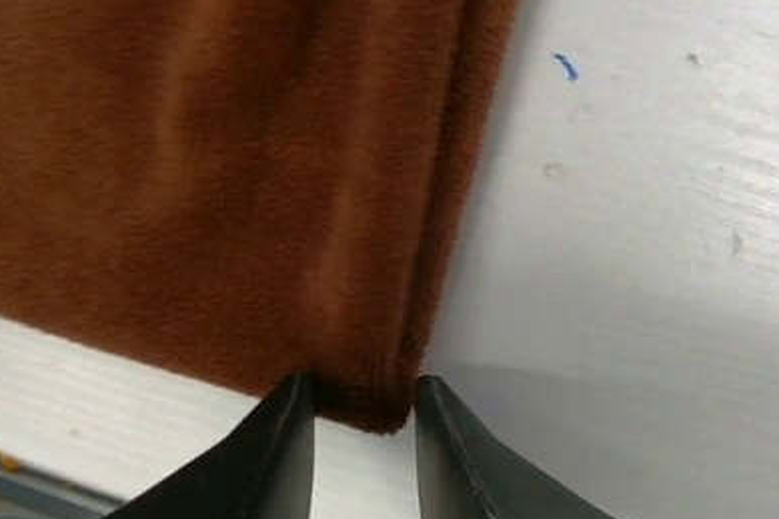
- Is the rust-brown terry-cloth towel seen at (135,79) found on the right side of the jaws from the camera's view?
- No
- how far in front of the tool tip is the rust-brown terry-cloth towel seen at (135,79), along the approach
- 0.04m
